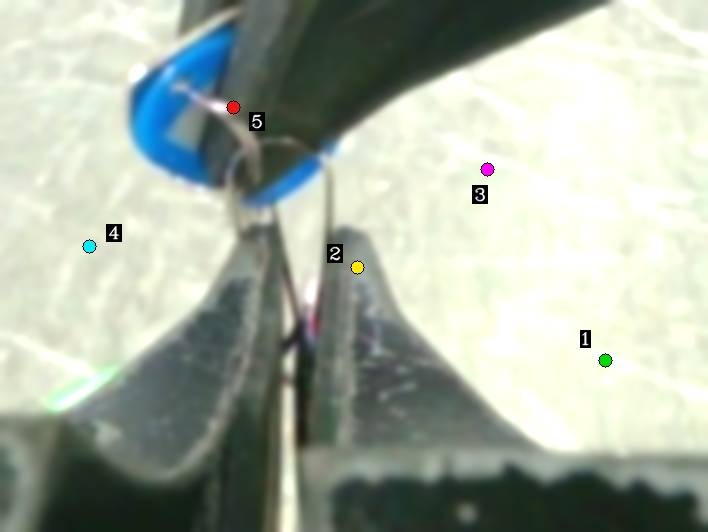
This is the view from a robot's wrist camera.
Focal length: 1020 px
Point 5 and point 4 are 18.9 inches apart.
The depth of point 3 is 22.8 inches.
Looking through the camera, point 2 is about 5.0 inches away.
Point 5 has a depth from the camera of 5.0 inches.
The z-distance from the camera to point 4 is 23.1 inches.
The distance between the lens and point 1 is 18.6 inches.
